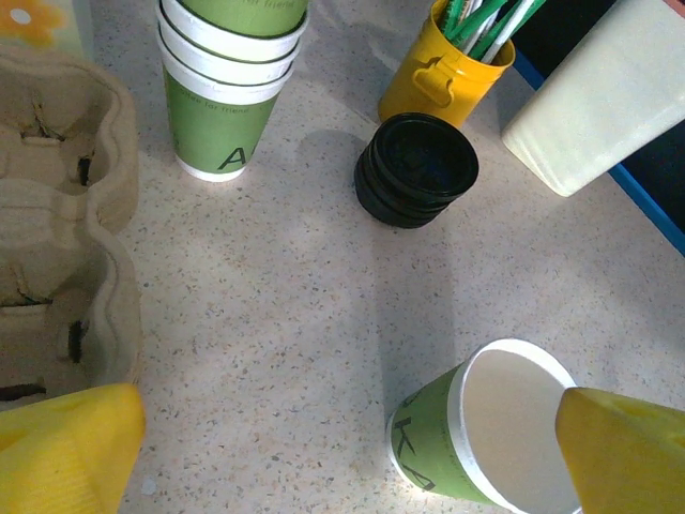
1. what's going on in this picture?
a gripper with yellow fingertips is reaching around a green and white paper cup on a speckled counter, with more cups, a cardboard carrier and other items nearby.
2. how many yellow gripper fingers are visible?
two
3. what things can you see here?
paper cups, black lids or rings, cardboard drink carrier, yellow container with green and white sticks, white container
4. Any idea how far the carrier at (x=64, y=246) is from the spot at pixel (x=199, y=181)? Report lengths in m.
0.148
